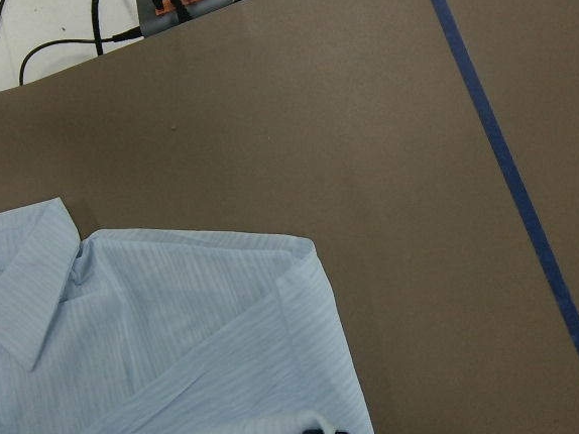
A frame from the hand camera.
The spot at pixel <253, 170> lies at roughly 13 in from the camera.
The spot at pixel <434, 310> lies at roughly 12 in from the camera.
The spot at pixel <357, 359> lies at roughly 12 in from the camera.
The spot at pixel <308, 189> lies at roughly 13 in from the camera.
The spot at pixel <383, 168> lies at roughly 13 in from the camera.
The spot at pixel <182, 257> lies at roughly 13 in from the camera.
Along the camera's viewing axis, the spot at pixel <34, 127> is 14 in out.
